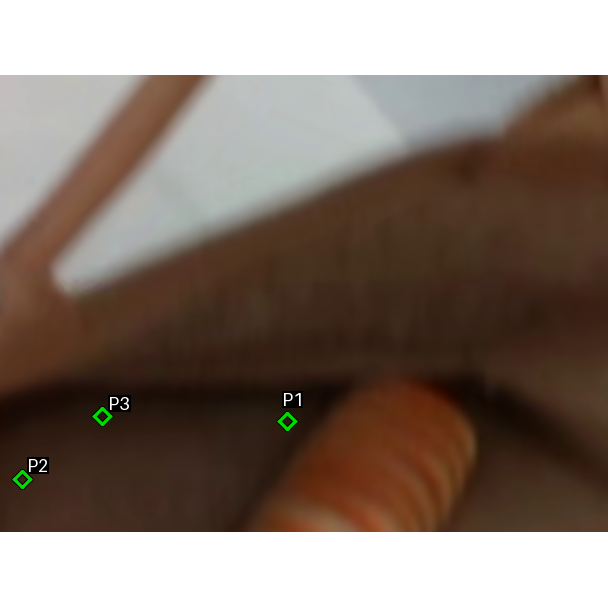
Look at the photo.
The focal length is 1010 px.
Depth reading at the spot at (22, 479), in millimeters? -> 397 mm
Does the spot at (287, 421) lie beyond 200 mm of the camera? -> yes
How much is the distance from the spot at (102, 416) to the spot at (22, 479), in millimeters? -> 51 mm
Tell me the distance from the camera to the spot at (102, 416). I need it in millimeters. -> 437 mm
